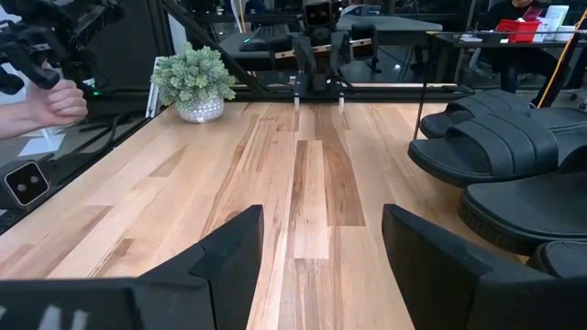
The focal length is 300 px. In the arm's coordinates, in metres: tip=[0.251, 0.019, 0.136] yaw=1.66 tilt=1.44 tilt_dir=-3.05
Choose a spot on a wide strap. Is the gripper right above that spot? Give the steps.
Wide strap: pixel (518, 145)
Where the gripper would land: below the picture
Gap right in the picture ≈ 0.208 m
Gap up in the picture ≈ 0.186 m
Picture right, in the arm's axes = (cos(yaw), sin(yaw)) = (cos(1.66), sin(1.66)) = (-0.089, 0.996)
Picture up, in the arm's axes = (-sin(yaw), cos(yaw)) = (-0.996, -0.089)
Move = gap right · picture right + gap up · picture up = 0.208 · (-0.089, 0.996) + 0.186 · (-0.996, -0.089) = (-0.204, 0.191) m
Target = tip + move = (0.251, 0.019) + (-0.204, 0.191) = (0.047, 0.210) m
Length of the move = √((-0.204)² + 0.191²) = 0.279 m
Lined up (within 0.02 m)? 0.279 ≥ 0.02, so no
